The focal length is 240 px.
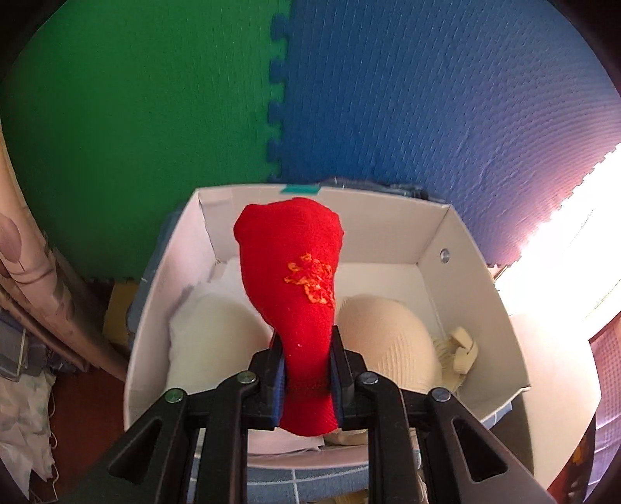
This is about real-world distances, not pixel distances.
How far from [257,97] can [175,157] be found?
18.1 centimetres

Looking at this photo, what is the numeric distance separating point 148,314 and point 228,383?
0.328ft

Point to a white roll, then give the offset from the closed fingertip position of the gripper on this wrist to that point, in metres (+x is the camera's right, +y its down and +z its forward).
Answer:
(210, 341), offset (-0.065, 0.017, 0.017)

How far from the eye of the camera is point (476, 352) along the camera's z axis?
0.176 meters

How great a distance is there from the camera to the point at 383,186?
439 millimetres

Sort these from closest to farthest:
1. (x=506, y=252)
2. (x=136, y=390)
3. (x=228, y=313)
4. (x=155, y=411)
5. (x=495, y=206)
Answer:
(x=155, y=411)
(x=136, y=390)
(x=228, y=313)
(x=495, y=206)
(x=506, y=252)

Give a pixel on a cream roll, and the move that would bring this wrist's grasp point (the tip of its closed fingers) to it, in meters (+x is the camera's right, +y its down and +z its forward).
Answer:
(388, 341), offset (0.062, 0.022, 0.034)

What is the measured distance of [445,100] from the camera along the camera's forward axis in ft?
0.932

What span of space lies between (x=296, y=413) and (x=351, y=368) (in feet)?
0.119

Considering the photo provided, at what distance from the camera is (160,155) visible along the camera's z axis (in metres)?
0.336

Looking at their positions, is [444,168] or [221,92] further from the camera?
[444,168]

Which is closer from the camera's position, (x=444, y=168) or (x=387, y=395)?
(x=387, y=395)

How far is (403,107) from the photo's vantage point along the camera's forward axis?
1.018 ft

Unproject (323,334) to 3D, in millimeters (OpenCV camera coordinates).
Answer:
(7, 29, 97)

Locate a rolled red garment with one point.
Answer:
[299, 271]

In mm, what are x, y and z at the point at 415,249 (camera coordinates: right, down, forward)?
(148, -23, 299)

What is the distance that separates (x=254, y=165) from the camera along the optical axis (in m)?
0.396

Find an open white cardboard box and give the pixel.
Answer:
(435,229)

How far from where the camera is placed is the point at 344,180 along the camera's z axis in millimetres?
432

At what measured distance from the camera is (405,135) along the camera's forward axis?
1.172 feet

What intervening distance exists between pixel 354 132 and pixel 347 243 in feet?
0.710
